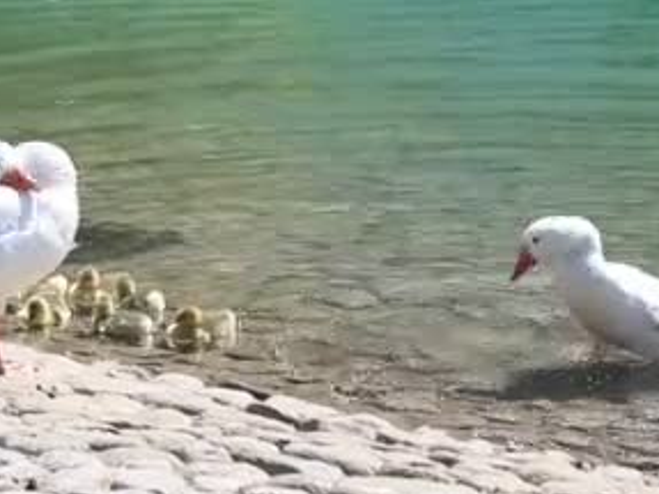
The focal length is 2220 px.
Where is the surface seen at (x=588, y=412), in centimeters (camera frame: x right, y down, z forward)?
(145, 92, 1240)

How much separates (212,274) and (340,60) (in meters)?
10.5

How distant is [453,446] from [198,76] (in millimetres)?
14450

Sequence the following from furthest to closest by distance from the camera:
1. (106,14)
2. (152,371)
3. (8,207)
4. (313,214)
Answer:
(106,14) → (313,214) → (152,371) → (8,207)

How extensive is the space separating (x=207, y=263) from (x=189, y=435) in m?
5.96

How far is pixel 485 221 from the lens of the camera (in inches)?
668

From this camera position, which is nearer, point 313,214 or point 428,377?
point 428,377

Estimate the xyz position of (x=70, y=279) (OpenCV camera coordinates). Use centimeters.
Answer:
(-178, 22, 1527)

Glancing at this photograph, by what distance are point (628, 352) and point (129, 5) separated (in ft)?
63.4

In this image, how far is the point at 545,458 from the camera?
11.0 metres

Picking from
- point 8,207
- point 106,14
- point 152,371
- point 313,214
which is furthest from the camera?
point 106,14

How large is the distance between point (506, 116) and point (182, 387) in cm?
1040

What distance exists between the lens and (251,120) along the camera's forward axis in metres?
21.8

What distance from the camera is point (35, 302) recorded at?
556 inches

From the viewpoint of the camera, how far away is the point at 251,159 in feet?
64.5

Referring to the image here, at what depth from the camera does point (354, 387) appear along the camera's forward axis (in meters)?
12.8

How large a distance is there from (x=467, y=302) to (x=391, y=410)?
2339 millimetres

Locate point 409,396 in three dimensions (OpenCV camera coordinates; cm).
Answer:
(46, 85, 1262)

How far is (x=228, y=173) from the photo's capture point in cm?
1899

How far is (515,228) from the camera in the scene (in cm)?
1671

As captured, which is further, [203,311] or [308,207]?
[308,207]

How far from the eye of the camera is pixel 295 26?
2889 cm

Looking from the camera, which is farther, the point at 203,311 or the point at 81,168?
the point at 81,168
